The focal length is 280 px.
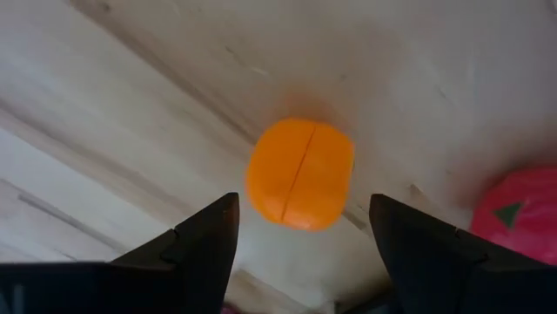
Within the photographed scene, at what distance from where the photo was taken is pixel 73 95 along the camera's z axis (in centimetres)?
15.3

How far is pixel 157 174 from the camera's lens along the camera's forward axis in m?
0.178

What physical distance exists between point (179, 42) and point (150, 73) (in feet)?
0.078

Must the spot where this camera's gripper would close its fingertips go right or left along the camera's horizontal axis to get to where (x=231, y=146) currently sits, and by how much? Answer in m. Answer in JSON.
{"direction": "left", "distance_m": 0.038}

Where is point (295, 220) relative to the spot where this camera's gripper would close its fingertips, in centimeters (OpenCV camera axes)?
(-0.4, 0.7, 1.0)

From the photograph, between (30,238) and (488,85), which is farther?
(30,238)

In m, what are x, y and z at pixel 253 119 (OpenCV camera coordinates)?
(-0.015, -0.022, 0.154)

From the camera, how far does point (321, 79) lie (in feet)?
0.461

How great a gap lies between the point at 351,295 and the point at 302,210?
0.151m

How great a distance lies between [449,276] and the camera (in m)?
0.065

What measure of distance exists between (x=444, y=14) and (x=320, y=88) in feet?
0.203

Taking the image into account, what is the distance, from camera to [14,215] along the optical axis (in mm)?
207

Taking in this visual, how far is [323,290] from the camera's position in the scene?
22.8 centimetres

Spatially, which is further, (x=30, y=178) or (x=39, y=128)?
(x=30, y=178)

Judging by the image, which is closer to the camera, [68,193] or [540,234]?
[540,234]

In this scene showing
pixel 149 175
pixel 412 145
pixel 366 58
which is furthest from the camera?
pixel 149 175

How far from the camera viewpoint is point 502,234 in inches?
5.81

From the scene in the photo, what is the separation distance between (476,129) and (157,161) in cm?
18.2

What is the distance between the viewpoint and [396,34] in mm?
127

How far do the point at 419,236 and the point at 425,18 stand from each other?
3.91 inches

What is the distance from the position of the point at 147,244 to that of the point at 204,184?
0.378 ft

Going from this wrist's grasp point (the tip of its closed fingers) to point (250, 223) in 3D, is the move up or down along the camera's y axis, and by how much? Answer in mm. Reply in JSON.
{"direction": "down", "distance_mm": 25}

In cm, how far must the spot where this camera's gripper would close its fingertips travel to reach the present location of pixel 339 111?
6.3

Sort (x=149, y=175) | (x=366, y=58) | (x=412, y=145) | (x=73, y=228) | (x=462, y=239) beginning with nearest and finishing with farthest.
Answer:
(x=462, y=239)
(x=366, y=58)
(x=412, y=145)
(x=149, y=175)
(x=73, y=228)

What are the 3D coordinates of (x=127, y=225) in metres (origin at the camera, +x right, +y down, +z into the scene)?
(-0.112, 0.048, 0.204)

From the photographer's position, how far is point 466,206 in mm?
175

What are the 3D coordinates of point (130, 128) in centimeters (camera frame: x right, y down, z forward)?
(-8.7, -1.8, 16.2)
